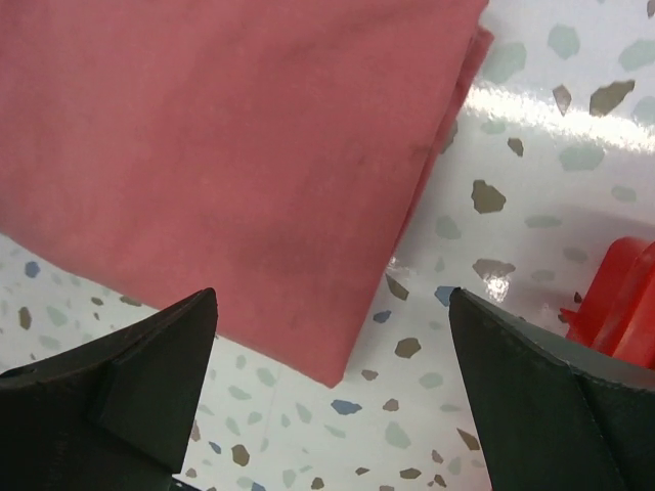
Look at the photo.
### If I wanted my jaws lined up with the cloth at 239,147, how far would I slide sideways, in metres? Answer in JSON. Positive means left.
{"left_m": 0.049}

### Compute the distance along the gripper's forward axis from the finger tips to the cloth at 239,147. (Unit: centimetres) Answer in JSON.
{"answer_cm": 9.6}

